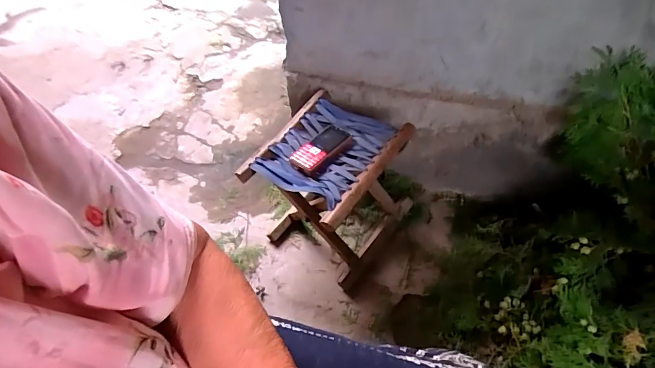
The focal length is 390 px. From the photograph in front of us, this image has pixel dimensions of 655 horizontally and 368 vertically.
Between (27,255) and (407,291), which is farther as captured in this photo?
(407,291)

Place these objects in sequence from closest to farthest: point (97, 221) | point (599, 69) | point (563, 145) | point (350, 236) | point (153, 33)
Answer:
point (97, 221), point (599, 69), point (563, 145), point (350, 236), point (153, 33)

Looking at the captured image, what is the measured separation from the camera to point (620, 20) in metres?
0.588

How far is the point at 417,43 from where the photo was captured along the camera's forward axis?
2.358 feet

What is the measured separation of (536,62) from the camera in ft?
2.184

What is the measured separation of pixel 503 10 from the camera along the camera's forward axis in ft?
1.976

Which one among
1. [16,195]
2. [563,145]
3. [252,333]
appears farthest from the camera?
[563,145]

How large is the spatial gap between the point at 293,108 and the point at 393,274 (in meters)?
0.424

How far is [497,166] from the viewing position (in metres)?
0.837

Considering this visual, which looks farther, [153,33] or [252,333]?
[153,33]

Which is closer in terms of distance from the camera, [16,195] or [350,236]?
[16,195]

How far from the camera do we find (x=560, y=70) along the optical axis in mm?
665

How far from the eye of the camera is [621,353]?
0.579 metres

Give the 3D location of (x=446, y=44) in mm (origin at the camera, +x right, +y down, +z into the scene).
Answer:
(212, -248, 696)

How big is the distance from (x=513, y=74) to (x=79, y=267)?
0.713 m

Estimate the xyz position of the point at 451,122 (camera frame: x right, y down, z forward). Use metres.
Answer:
(0.251, -0.125, 0.786)

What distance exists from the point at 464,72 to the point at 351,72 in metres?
0.223

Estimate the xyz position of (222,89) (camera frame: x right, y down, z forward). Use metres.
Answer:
(-0.329, -0.298, 1.236)

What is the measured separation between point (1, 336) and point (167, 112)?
1.106 meters

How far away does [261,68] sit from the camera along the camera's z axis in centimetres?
128.4

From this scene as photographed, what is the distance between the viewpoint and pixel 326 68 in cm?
81.8

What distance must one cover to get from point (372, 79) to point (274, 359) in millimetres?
641
